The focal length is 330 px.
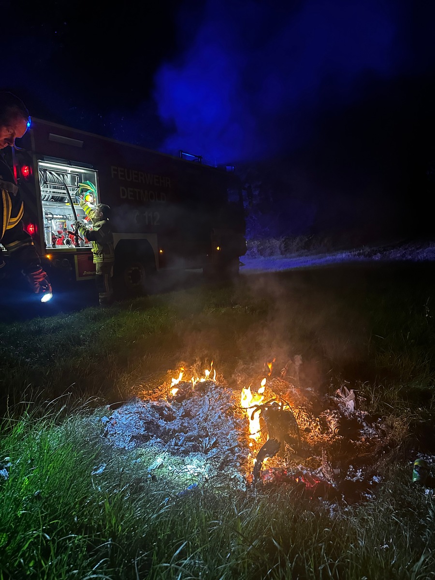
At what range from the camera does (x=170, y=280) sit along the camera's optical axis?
993 cm

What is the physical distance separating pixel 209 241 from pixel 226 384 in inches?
303

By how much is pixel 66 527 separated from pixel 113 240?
652cm

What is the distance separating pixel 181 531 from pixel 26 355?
131 inches

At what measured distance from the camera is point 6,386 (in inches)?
121

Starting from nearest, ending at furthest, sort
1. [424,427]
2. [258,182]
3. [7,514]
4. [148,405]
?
1. [7,514]
2. [424,427]
3. [148,405]
4. [258,182]

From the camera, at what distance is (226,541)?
4.99 ft

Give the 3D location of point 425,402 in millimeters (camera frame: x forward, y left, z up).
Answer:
(3064, -1902, -1034)

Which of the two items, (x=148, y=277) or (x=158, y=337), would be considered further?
(x=148, y=277)

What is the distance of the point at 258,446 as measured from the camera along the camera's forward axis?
267 cm

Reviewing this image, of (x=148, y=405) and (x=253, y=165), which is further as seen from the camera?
(x=253, y=165)

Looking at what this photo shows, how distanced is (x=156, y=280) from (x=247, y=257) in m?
18.8

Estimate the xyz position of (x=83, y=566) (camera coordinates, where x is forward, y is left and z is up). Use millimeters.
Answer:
(1306, 522, -1078)

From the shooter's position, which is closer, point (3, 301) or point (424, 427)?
point (424, 427)

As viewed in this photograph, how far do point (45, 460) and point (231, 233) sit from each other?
10.5m

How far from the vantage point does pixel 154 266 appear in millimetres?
8734

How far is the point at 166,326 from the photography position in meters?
5.18

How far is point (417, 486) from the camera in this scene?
7.08ft

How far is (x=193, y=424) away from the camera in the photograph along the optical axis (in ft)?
9.75

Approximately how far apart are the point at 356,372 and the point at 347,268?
10914 millimetres

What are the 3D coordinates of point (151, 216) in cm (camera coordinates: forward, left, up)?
(859, 171, 189)

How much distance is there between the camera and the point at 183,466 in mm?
2453

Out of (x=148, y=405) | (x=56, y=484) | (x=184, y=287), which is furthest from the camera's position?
(x=184, y=287)
